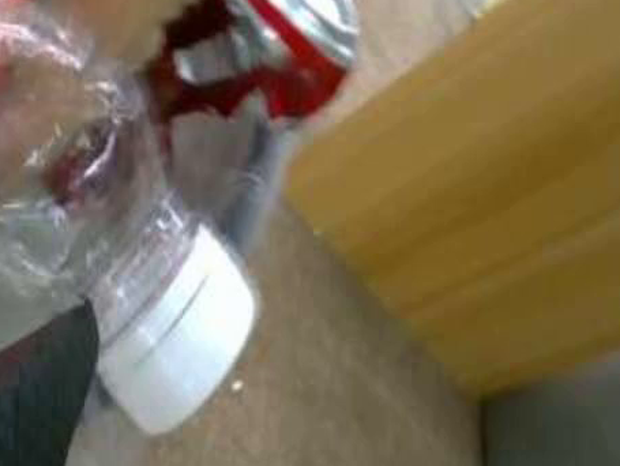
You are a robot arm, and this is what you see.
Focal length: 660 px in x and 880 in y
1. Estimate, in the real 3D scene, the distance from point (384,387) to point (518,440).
A string stretched from point (384,387) to point (518,440) would measure 24.2 centimetres.
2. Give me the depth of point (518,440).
The camera is separated from point (518,440) by 88.0 centimetres.
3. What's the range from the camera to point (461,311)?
The camera's distance to point (461,311) comes out to 79.4 centimetres.
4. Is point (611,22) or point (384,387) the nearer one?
Of the two, point (611,22) and point (384,387), the one nearest the camera is point (611,22).
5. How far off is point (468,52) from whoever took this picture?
From the viewpoint of this photo, point (468,52) is 59.3 centimetres away.
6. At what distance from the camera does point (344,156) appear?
Seen from the camera, point (344,156) lies at a depth of 67.1 centimetres.
